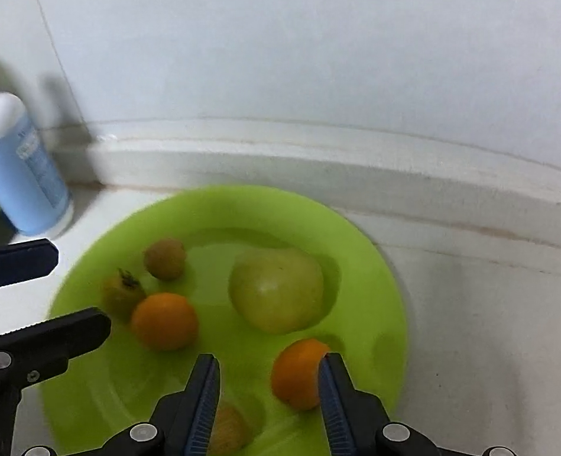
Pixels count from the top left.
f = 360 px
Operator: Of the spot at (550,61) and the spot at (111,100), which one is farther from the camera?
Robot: The spot at (111,100)
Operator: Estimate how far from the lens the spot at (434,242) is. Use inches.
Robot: Roughly 9.7 inches
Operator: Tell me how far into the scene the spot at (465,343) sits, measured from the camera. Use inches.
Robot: Roughly 7.5 inches
